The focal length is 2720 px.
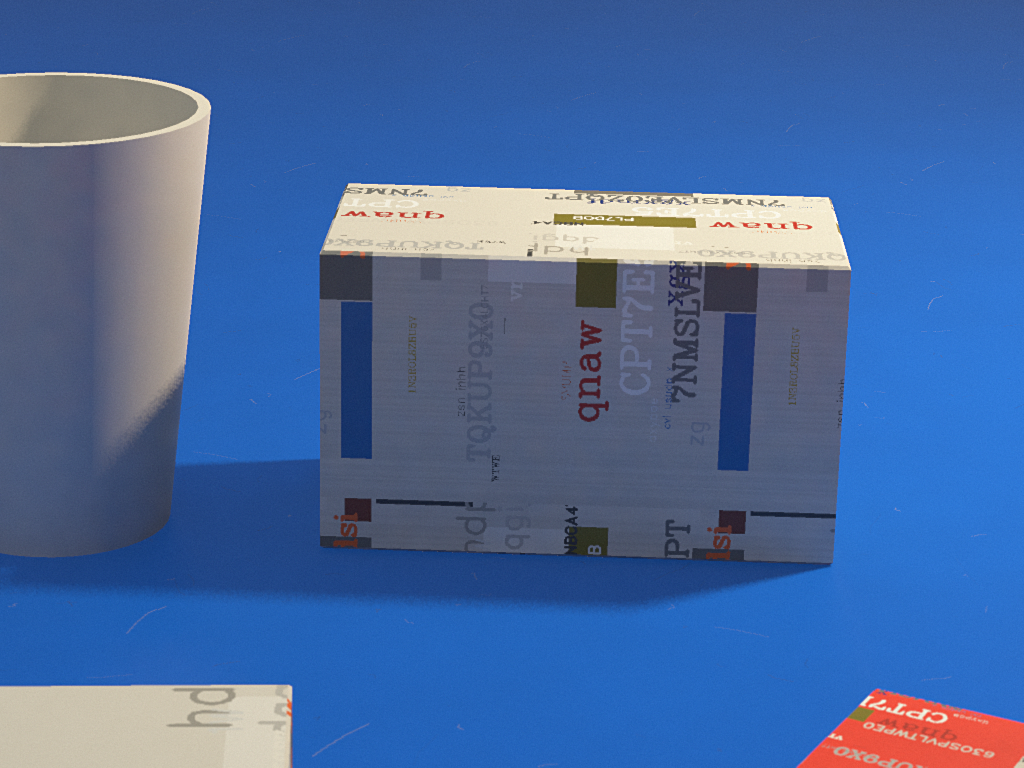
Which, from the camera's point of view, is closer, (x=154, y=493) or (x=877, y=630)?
(x=877, y=630)

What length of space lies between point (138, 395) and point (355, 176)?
37.6 centimetres

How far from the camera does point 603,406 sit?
657 mm

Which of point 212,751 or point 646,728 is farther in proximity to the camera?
point 646,728

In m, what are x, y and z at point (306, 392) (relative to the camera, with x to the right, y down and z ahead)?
(-0.059, 0.002, 0.784)

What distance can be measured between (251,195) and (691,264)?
0.376 metres

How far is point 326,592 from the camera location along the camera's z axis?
0.646m

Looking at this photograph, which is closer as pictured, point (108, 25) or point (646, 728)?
point (646, 728)

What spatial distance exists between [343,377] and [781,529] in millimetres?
113

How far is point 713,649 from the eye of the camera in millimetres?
619

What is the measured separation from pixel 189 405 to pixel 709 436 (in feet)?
0.588

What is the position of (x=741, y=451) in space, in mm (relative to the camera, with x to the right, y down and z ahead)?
(56, 16, 659)

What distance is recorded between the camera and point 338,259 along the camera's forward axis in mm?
647

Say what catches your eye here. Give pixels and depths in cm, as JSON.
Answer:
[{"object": "box", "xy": [582, 373], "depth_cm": 65.4}]

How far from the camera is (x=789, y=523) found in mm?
664

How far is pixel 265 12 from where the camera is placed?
4.335ft

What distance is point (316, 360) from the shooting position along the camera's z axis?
0.812 m

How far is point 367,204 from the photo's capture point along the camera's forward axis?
2.258 feet
